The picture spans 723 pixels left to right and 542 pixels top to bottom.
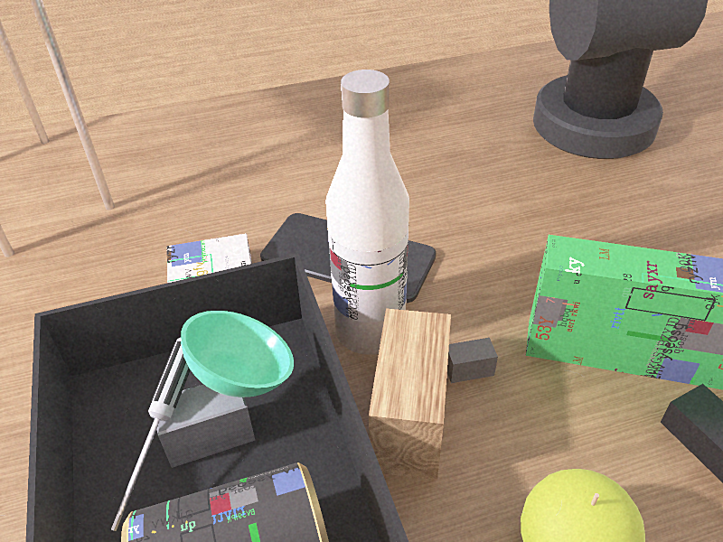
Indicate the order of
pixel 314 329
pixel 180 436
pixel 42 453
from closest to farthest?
1. pixel 42 453
2. pixel 180 436
3. pixel 314 329

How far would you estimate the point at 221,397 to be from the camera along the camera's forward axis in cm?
47.0

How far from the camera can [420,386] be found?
0.45 metres

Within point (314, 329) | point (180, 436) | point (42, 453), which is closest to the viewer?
point (42, 453)

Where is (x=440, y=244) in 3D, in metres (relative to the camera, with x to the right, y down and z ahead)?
(0.077, -0.026, 0.653)

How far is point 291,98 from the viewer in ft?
2.83

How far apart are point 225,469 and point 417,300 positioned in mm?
222

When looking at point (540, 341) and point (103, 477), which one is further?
point (540, 341)

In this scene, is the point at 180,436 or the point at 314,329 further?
the point at 314,329

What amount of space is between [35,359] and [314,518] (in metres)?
0.23

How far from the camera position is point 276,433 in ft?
1.64

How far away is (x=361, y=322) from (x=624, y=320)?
19.7 centimetres

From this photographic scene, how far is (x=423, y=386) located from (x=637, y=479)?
0.17m

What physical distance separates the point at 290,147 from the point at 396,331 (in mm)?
368

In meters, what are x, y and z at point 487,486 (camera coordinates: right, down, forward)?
(0.088, 0.150, 0.469)

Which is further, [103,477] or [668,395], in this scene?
[668,395]

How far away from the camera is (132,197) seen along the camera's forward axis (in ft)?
2.36

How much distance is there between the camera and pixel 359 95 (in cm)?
40.8

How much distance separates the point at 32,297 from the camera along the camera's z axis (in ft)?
2.01

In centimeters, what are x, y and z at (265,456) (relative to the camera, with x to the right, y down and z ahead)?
(-7.0, 13.4, 48.7)

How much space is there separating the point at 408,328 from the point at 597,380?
0.17 meters

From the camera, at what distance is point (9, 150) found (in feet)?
2.59

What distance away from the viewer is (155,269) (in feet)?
2.09
